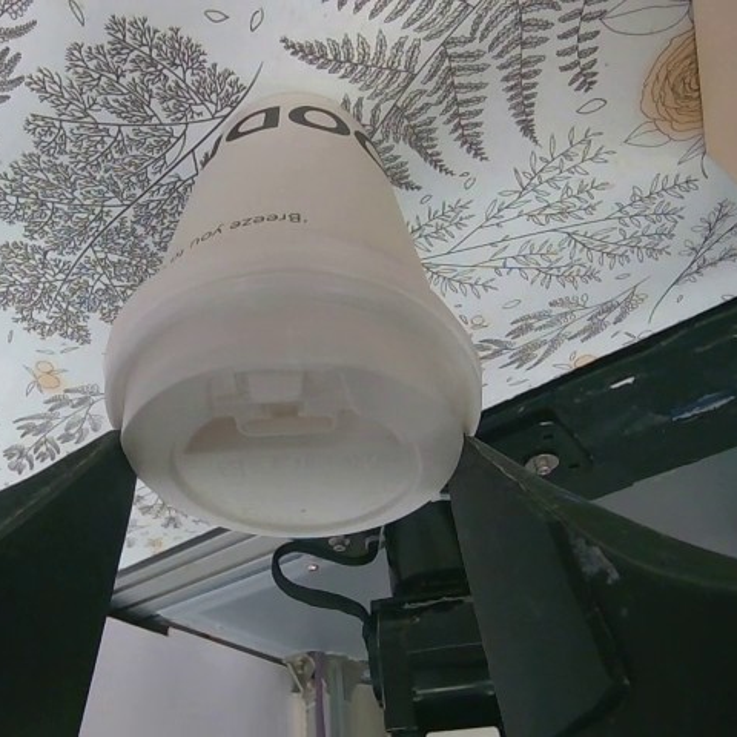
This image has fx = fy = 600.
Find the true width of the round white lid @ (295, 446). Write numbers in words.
eight centimetres
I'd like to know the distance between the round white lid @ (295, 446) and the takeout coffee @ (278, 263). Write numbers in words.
four centimetres
